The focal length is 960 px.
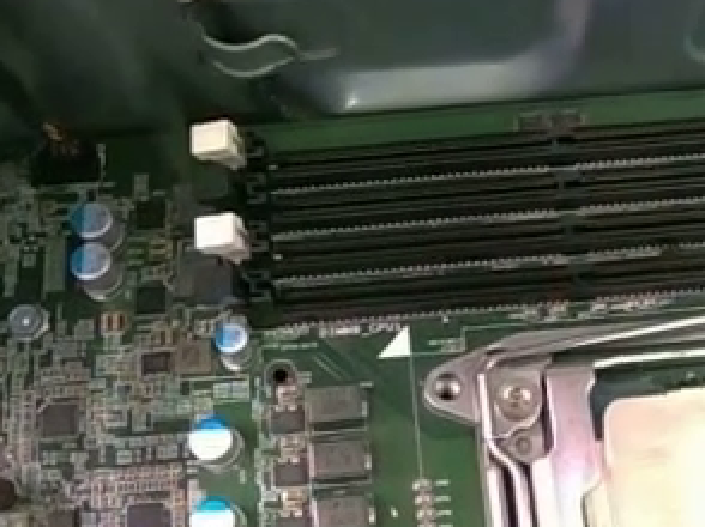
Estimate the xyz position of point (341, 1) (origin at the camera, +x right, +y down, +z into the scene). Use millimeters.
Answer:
(-2, -48, 182)

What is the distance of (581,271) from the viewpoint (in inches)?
7.40

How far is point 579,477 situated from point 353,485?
42 millimetres

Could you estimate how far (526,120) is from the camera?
0.204 metres

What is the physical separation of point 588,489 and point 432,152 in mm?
76

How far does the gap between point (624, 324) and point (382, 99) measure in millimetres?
71

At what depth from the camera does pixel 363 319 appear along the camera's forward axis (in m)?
0.190

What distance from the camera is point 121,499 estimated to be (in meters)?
0.179

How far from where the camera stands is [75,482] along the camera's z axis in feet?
0.594

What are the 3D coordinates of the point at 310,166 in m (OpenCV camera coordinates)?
(-0.008, -0.020, 0.199)

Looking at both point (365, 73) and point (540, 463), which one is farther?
point (365, 73)

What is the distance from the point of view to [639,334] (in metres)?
0.181

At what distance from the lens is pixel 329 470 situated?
6.79 inches

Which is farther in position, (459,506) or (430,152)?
(430,152)

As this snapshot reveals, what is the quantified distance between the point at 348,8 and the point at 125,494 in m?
0.101

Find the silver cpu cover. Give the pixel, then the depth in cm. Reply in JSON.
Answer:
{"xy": [555, 477], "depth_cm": 16.9}

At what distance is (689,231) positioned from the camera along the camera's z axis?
0.190m
